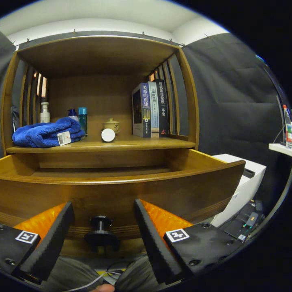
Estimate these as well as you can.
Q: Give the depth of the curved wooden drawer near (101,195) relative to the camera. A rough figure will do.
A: about 14 cm
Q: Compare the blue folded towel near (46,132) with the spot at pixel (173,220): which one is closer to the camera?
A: the spot at pixel (173,220)
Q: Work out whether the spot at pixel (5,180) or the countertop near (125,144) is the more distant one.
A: the countertop near (125,144)
